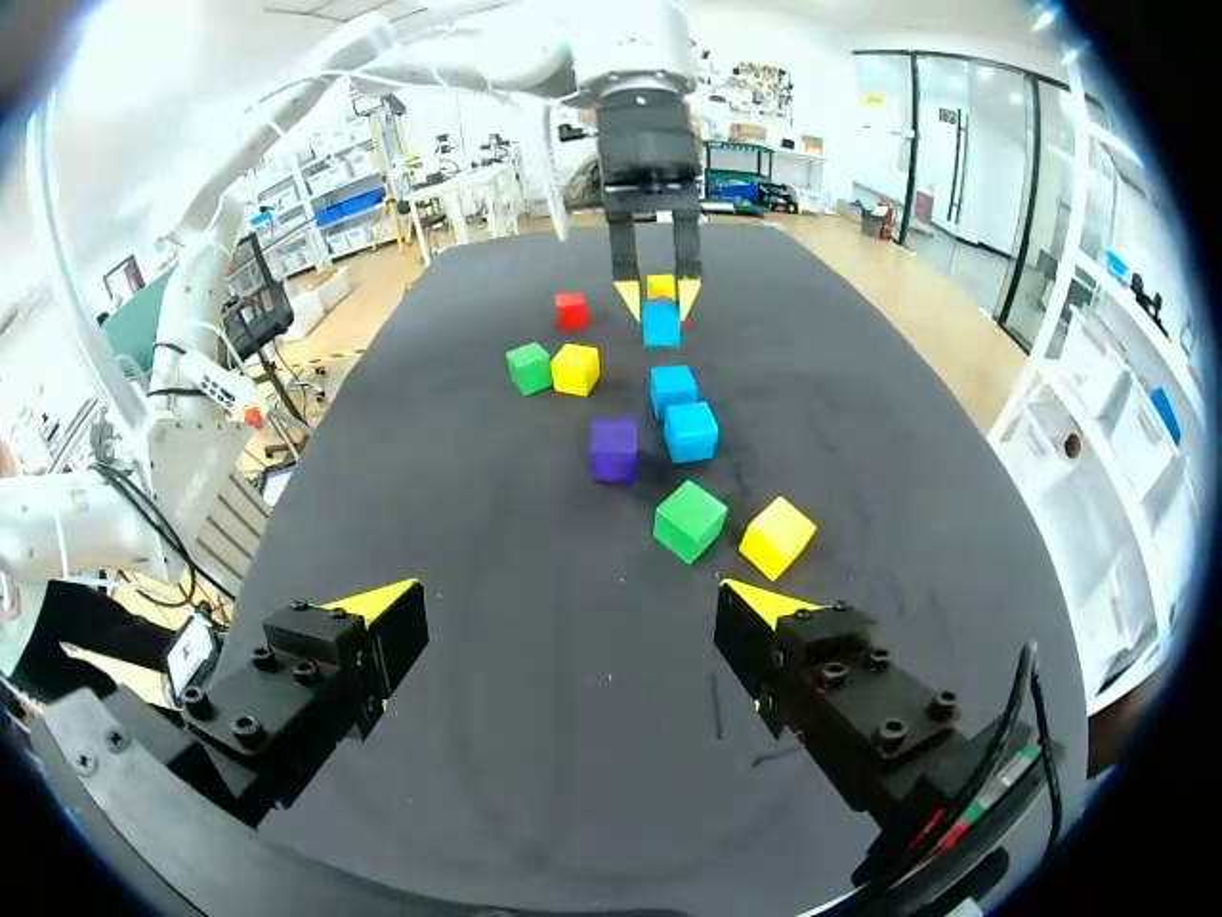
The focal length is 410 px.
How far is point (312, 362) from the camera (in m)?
2.016
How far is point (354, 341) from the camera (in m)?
2.099
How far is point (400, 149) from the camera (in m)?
2.852
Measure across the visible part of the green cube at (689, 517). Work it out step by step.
Physical size ≈ 3.9 cm
Opposite edges: (667, 547), (709, 493)
Size in the image = √((709 - 667)² + (547 - 493)²) = 68 px
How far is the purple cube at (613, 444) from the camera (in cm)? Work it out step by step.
Physical size ≈ 4.2 cm
Opposite edges: (613, 419), (613, 482)
Size in the image = 482 - 419 = 63 px
Distance from the camera = focal length × physical size / size in the image = 410 × 4.2 / 63 = 27.3 cm
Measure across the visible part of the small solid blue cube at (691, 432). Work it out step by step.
Physical size ≈ 4.1 cm
Opposite edges: (688, 403), (695, 461)
Size in the image = √((695 - 688)² + (461 - 403)²) = 58 px
